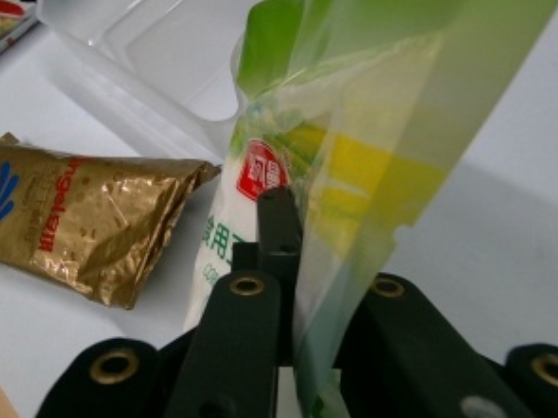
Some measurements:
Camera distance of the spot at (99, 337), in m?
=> 0.216
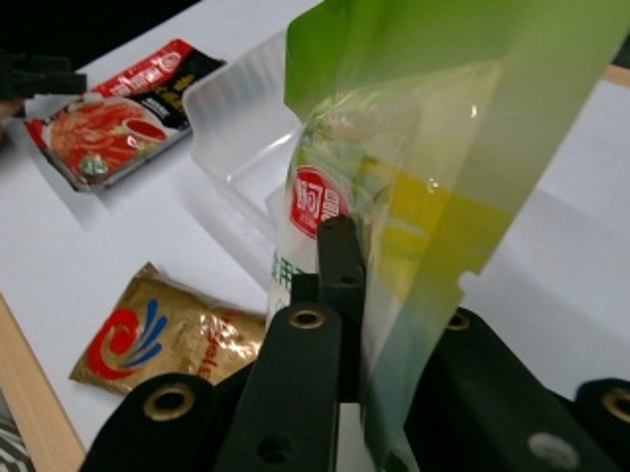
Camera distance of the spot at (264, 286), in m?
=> 0.317
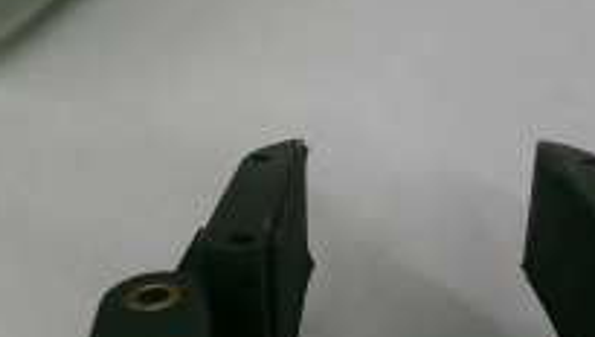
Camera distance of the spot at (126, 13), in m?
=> 0.159
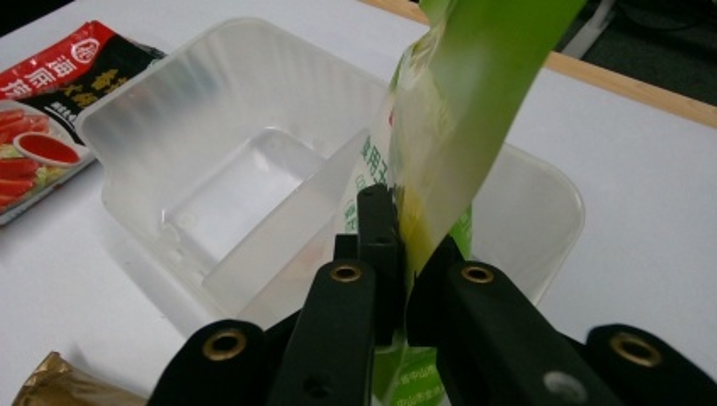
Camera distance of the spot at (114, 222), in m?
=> 0.268
